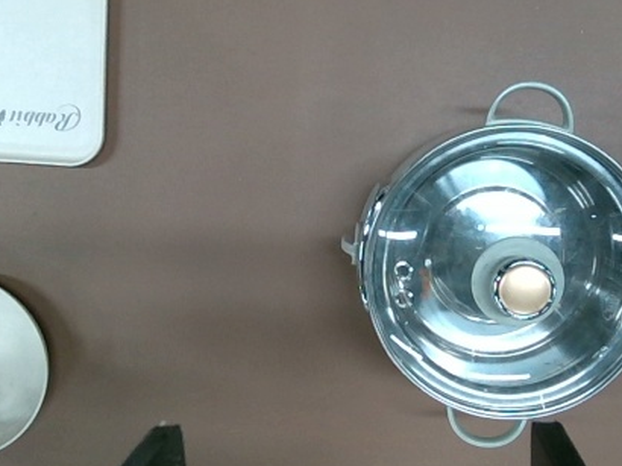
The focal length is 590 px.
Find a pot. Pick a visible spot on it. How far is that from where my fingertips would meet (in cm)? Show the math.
Where the fingertips would meet: at (358, 433), depth ~ 16.4 cm
Pot: at (505, 251), depth ~ 43.6 cm
Ahead = object depth - fingertip depth = 43.6 - 16.4 = 27.2 cm
Right of the fingertips ~ 9.2 cm
Down from the fingertips ~ -3.6 cm
Total distance = sqrt(ahead**2 + right**2 + down**2) = sqrt(27.2**2 + 9.2**2 + (-3.6)**2) = 28.9 cm
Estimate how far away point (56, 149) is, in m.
0.599
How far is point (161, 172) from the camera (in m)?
0.603
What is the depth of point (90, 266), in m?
0.613
